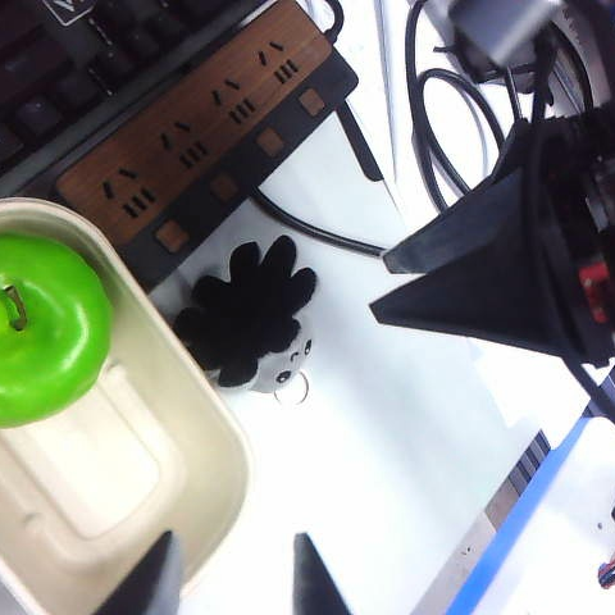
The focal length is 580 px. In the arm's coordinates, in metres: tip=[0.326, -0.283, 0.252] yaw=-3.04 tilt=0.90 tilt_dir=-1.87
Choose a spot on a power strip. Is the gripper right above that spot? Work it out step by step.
Power strip: pixel (181, 165)
Going straight down, the gripper lands at: (69, 501)
Error right in the image ~ 0.028 m
Error up in the image ~ 0.169 m
Image right, in the arm's axes = (cos(yaw), sin(yaw)) = (cos(-3.04), sin(-3.04)) = (-0.995, -0.101)
Image up, in the arm's axes = (-sin(yaw), cos(yaw)) = (0.101, -0.995)
Move = error right * image right + error up * image up = 0.028 * (-0.995, -0.101) + 0.169 * (0.101, -0.995) = (-0.011, -0.171) m
Target = tip + move = (0.326, -0.283) + (-0.011, -0.171) = (0.315, -0.454) m
Distance to move = sqrt((-0.011)**2 + (-0.171)**2) = 0.171 m
Lined up (within 0.02 m)? 0.171 >= 0.02, so no
